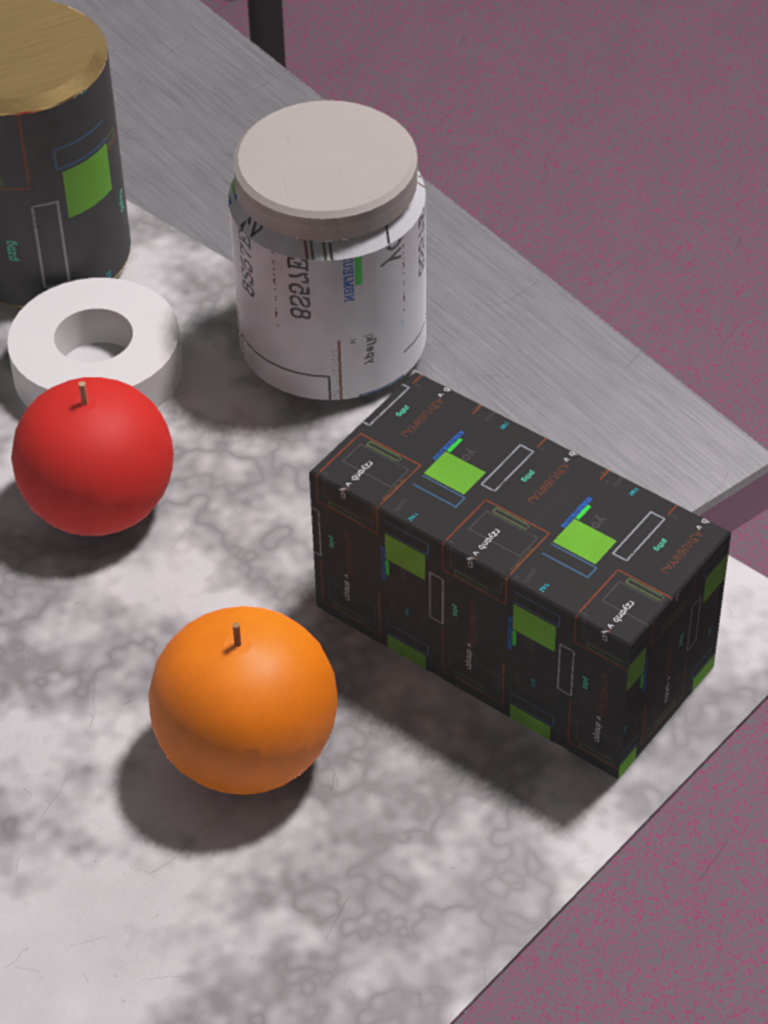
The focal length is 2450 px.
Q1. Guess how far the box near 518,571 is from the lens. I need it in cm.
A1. 82.5 centimetres.

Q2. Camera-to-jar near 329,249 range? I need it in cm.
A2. 92.5 centimetres.

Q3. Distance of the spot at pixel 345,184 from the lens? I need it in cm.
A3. 92.4 centimetres.

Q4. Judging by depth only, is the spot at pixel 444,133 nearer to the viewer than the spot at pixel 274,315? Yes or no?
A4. No.

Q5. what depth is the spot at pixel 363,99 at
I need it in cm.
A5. 228.4 centimetres.

